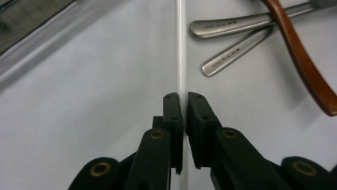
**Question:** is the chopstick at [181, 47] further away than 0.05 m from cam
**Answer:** yes

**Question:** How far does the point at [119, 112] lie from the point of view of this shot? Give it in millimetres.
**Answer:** Roughly 138 mm from the viewpoint.

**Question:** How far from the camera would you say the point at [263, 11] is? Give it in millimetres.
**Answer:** Maybe 161 mm.

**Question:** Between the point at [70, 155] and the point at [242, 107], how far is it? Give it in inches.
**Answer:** It's about 5.7 in.

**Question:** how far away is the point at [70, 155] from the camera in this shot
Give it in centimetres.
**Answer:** It's roughly 13.1 cm from the lens.

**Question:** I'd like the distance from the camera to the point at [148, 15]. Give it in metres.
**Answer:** About 0.149 m from the camera.

